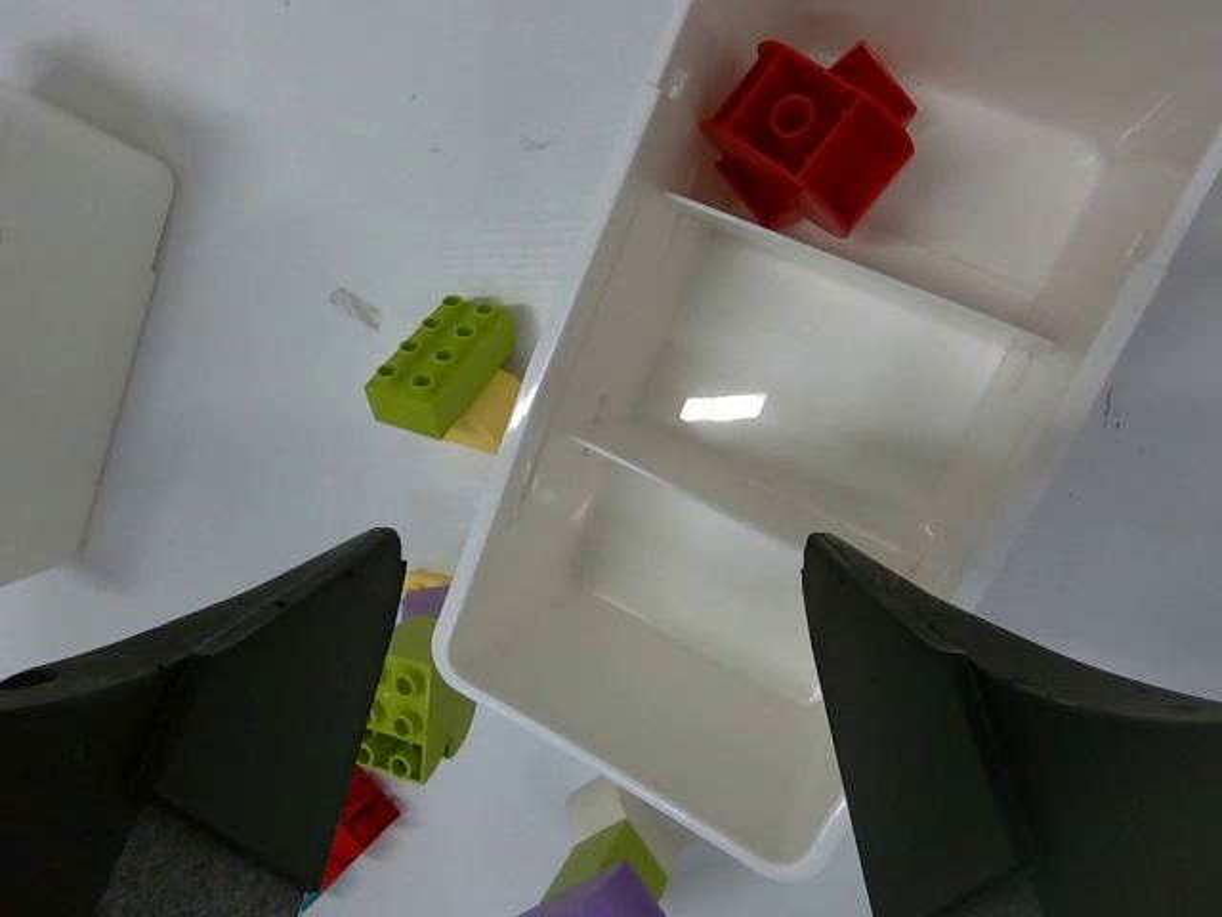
the lime green brick at (440, 371), width
[cm] Format: JSON -> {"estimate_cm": 3.4}
How long is the lime green brick at (440, 371) from one end to the other (cm)? Format: JSON -> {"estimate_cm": 6.6}
